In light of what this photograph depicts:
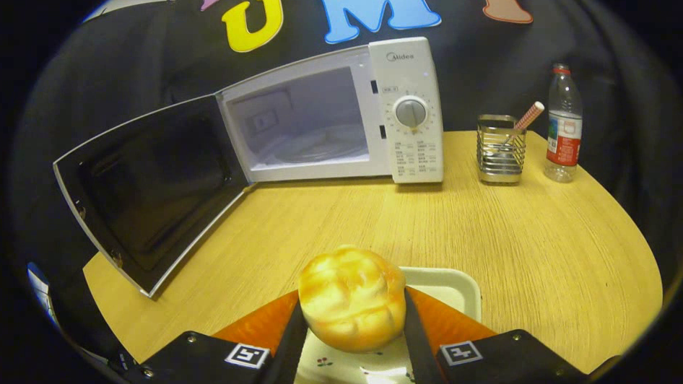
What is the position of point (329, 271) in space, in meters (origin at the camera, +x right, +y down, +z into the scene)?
(-0.007, 0.049, 0.122)

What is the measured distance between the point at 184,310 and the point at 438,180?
16.15 inches

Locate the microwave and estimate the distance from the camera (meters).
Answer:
(407,110), 0.265 meters

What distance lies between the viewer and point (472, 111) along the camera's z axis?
0.50 meters

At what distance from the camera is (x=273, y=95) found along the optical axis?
361 mm

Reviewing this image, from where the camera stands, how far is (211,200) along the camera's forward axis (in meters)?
0.41

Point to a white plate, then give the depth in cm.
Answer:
[450,287], 17.1 cm

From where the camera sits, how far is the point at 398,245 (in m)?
0.25

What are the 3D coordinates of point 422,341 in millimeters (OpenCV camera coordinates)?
(33, 73, 77)

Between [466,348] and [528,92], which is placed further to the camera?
[528,92]

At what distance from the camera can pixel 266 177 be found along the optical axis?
480 mm

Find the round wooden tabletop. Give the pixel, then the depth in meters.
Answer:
(536,248), 0.175 meters

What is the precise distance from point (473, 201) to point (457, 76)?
0.40 metres

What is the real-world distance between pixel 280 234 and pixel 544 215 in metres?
0.36

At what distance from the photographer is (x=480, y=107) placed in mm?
486

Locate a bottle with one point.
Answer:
[563, 125]

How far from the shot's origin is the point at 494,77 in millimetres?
425

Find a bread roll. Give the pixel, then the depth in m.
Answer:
[352, 298], 0.110 m

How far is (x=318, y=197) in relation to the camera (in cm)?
40.5

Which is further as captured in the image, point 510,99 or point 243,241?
point 510,99

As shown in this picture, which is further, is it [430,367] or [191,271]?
[191,271]

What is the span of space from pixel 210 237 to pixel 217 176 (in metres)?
0.14

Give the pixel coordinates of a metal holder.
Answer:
(500, 151)
